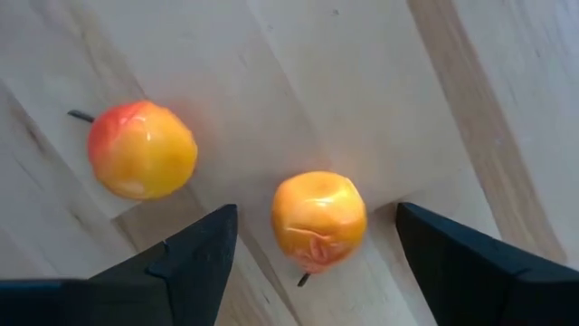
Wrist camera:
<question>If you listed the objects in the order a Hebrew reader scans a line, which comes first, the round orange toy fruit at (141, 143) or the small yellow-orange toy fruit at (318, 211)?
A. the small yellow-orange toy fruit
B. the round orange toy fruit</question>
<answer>A</answer>
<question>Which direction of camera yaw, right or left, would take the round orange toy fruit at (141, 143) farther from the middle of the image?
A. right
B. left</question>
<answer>A</answer>
